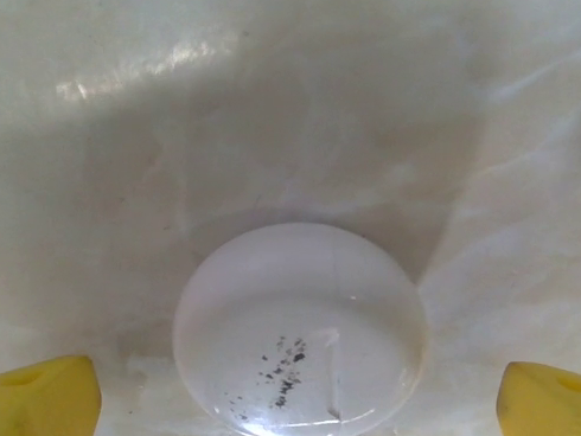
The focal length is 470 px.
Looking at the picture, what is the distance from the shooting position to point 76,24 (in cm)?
7.6

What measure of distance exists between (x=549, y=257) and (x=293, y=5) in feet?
0.236

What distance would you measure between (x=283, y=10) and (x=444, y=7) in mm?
26

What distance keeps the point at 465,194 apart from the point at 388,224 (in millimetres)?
16

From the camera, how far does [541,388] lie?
0.079 meters

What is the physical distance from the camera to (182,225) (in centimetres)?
9.4

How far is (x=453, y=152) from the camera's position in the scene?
0.085 metres

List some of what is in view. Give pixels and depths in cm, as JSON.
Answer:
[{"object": "whitish case", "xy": [300, 350], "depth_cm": 8.1}]

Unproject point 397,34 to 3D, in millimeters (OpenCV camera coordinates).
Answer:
(18, -30, 76)

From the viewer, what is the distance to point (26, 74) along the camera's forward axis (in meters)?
0.080

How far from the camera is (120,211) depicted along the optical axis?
0.093 m

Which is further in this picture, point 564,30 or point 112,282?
point 112,282

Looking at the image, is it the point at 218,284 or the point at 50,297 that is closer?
the point at 218,284

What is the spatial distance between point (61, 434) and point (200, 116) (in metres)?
0.064

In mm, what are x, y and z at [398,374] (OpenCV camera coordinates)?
(20, 29, 87)

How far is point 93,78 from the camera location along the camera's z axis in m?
0.080

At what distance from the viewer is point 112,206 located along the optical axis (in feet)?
0.303
